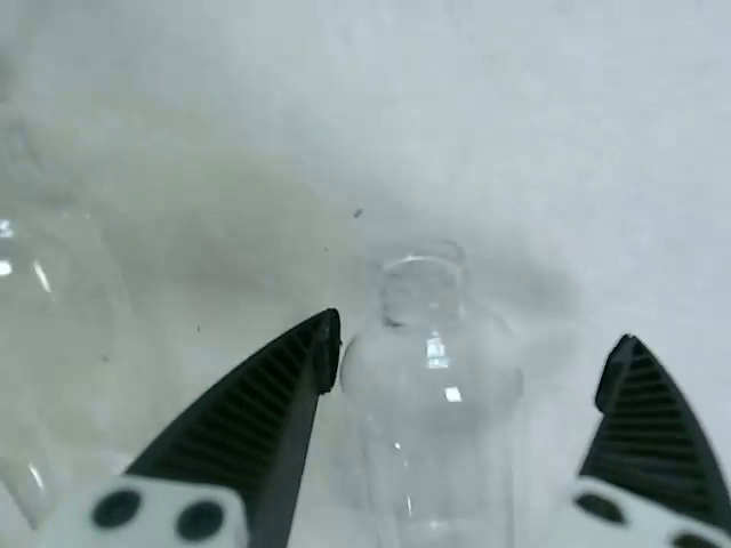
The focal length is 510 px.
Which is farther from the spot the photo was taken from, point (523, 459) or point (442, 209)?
point (523, 459)
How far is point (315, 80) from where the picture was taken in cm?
12.0 cm
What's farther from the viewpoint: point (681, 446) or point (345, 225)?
point (345, 225)
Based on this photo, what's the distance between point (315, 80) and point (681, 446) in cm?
10.4 cm
